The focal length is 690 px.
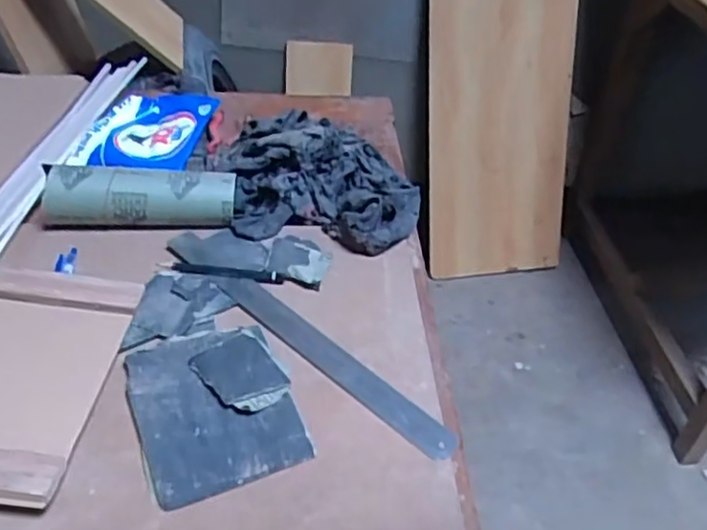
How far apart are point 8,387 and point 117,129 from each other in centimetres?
35.0

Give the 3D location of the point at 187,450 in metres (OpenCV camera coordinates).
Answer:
(-0.117, 0.131, 0.487)

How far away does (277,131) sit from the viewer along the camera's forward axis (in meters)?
0.764

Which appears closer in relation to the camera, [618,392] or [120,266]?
[120,266]

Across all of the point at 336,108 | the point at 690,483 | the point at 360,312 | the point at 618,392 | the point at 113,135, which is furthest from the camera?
the point at 618,392

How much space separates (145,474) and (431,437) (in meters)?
0.206

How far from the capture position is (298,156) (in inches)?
29.14

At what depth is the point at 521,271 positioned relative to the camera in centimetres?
184.3

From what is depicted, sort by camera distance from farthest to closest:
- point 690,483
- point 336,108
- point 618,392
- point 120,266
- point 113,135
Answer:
point 618,392 > point 690,483 > point 336,108 > point 113,135 > point 120,266

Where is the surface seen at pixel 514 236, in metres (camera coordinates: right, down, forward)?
(0.432, -0.076, 1.837)

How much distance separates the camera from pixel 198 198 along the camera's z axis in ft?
2.163

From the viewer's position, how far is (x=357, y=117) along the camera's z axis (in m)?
0.896

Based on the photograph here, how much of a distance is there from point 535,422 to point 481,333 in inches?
10.70

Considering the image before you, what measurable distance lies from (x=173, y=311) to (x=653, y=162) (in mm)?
1576

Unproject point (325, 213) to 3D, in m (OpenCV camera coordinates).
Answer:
(-0.029, -0.053, 0.710)

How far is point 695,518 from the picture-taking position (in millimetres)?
1326

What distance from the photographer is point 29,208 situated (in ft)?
2.204

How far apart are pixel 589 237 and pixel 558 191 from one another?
0.582 feet

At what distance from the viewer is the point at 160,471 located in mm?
470

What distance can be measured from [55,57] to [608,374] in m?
1.338

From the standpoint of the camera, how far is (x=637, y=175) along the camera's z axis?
6.038 ft

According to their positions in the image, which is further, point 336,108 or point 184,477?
point 336,108

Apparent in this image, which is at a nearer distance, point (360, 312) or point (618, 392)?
point (360, 312)
